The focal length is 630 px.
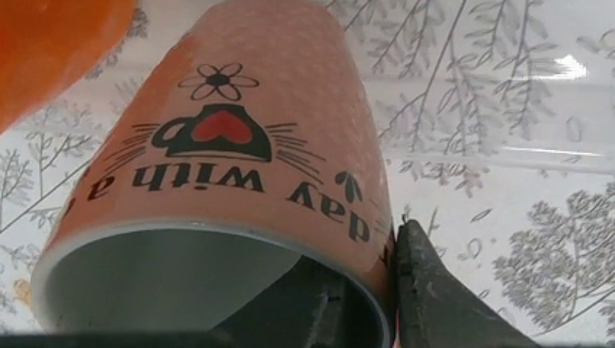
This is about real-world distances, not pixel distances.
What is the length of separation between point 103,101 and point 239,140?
149 mm

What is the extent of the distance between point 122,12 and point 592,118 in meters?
0.154

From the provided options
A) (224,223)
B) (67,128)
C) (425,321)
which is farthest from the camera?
(67,128)

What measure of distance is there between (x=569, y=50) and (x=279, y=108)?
0.315ft

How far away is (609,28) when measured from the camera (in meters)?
0.166

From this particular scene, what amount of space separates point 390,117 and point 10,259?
219 millimetres

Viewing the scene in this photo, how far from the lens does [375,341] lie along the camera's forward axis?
0.121 meters

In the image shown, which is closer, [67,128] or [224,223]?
[224,223]

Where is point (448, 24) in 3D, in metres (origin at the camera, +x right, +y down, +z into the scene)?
(0.042, -0.045, 0.183)

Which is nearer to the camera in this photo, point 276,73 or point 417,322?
point 417,322

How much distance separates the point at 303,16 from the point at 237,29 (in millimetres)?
22

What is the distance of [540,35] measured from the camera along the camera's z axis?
6.86 inches

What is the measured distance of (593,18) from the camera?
6.54 inches

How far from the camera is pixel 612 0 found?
0.530 feet

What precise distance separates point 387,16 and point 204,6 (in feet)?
0.204

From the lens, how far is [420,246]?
0.118 m

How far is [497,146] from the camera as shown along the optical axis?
198 mm

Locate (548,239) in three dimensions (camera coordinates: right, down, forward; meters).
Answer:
(0.084, 0.023, 0.211)

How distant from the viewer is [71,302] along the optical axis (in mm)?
137

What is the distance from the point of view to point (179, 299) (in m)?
0.154

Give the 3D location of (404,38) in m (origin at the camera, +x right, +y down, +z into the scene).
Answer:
(0.030, -0.042, 0.190)

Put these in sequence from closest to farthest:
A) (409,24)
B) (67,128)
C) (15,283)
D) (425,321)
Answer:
(425,321) → (409,24) → (67,128) → (15,283)

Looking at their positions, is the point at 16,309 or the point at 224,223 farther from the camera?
the point at 16,309
